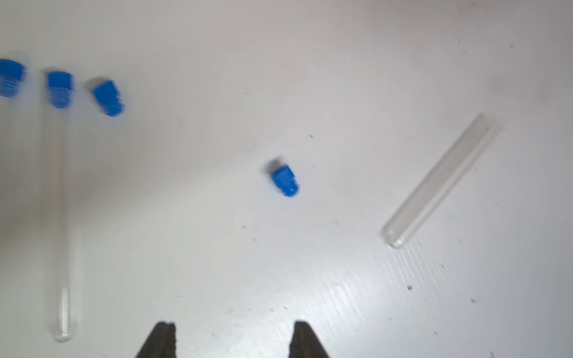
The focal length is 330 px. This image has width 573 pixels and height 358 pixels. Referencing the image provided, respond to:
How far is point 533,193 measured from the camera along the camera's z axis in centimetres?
33.8

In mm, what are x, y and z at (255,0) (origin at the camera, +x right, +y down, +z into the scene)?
(-26, -136, 256)

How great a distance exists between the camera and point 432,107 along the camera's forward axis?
1.008 ft

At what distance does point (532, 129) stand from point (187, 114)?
1.051 feet

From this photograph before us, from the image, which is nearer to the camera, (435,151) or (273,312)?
(273,312)

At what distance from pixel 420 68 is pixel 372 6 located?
6.7 centimetres

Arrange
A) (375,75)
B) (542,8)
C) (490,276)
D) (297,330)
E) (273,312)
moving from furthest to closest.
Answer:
(542,8) → (490,276) → (375,75) → (273,312) → (297,330)

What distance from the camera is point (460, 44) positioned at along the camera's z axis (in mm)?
325

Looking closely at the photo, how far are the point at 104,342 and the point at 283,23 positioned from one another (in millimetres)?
253

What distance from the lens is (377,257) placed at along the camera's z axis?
276 mm

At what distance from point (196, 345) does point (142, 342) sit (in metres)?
0.036

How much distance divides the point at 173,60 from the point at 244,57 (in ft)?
0.180

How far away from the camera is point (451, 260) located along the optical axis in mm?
300

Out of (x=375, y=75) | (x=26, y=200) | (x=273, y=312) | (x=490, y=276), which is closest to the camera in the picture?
(x=26, y=200)

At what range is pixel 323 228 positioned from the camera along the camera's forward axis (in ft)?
0.855

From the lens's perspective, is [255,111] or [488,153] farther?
[488,153]

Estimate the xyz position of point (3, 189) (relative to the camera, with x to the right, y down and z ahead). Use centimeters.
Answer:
(-18.1, 0.7, 18.4)

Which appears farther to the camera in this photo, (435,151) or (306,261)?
(435,151)

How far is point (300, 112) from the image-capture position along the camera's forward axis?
0.859 ft

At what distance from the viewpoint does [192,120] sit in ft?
0.757

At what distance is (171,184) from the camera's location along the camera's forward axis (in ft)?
0.729

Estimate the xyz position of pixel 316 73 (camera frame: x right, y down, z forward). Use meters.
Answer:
(0.023, -0.081, 0.270)

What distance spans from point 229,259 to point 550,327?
28.8 centimetres
